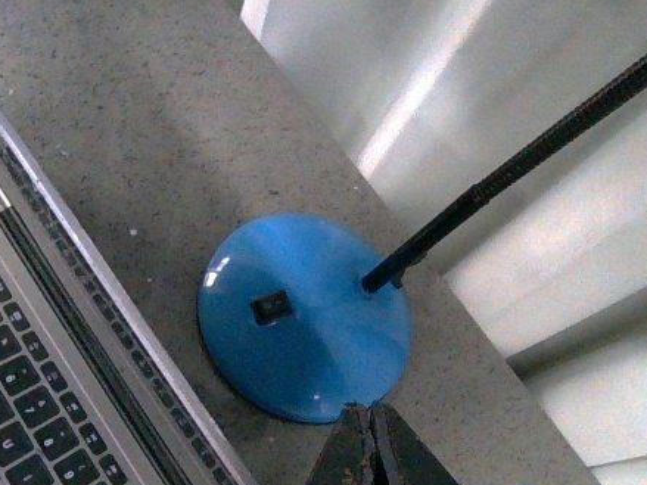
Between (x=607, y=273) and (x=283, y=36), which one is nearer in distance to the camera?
(x=607, y=273)

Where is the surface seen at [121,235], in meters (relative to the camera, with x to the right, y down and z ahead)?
(-0.122, -0.004, 0.353)

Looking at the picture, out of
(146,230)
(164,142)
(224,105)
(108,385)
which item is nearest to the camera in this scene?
(108,385)

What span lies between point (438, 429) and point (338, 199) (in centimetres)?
17.5

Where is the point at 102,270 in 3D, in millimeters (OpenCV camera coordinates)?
(-59, 8, 156)

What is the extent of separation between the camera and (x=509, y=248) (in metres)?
0.386

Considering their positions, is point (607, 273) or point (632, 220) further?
point (607, 273)

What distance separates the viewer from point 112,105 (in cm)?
39.9

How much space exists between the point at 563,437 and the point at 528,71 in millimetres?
246

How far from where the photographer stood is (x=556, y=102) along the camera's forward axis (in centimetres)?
33.9

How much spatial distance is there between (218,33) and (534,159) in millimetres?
307

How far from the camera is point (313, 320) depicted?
1.131 ft

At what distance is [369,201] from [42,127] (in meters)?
0.228

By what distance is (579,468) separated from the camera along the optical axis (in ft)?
1.294

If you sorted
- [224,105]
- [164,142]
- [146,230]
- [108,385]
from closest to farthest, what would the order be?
[108,385]
[146,230]
[164,142]
[224,105]

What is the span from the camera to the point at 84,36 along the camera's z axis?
420mm

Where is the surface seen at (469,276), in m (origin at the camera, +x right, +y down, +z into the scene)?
(0.104, 0.025, 0.423)

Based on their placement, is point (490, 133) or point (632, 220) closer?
point (632, 220)

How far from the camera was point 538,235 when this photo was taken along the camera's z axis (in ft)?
1.184

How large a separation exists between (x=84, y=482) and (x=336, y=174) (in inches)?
10.66

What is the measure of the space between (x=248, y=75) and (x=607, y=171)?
0.268 meters

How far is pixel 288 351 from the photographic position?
33.3 cm

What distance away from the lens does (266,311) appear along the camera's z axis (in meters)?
0.324
